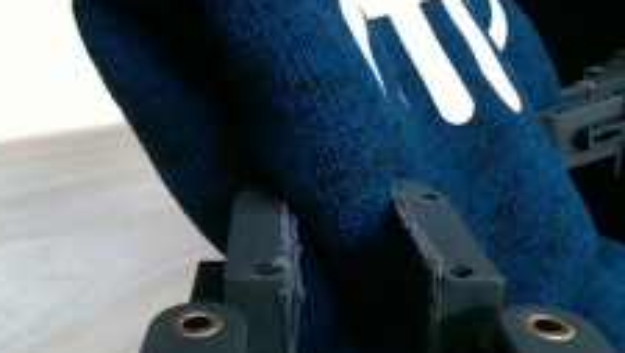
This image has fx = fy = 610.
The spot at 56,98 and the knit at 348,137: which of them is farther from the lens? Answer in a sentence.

Of the spot at 56,98 and the knit at 348,137, the one farther from the camera is the spot at 56,98.

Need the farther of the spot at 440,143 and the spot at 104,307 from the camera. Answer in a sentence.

As for the spot at 440,143 and the spot at 104,307, the farther away is the spot at 104,307.

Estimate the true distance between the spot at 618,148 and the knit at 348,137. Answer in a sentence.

The actual distance between the spot at 618,148 and the knit at 348,137 is close to 7 inches.

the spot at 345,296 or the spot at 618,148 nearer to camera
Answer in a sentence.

Of the spot at 345,296 and the spot at 618,148, nearest the camera position is the spot at 345,296.

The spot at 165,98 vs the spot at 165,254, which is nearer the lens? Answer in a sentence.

Between the spot at 165,254 and the spot at 165,98, the nearer to the camera turns out to be the spot at 165,98.

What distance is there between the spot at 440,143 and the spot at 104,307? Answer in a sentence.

As the crow flies, the spot at 440,143 to the spot at 104,307 is 8 inches.

